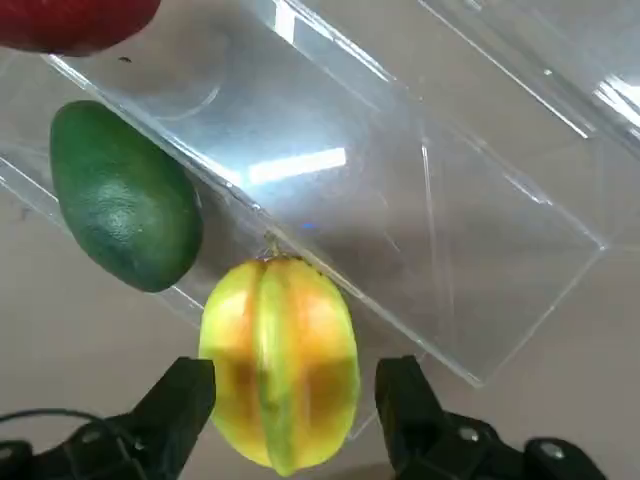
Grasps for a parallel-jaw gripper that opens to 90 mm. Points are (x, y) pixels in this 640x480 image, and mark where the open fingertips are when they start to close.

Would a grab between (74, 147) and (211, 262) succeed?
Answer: No

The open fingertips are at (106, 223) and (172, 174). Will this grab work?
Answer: No

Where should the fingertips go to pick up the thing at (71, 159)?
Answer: [[76, 247], [203, 149]]

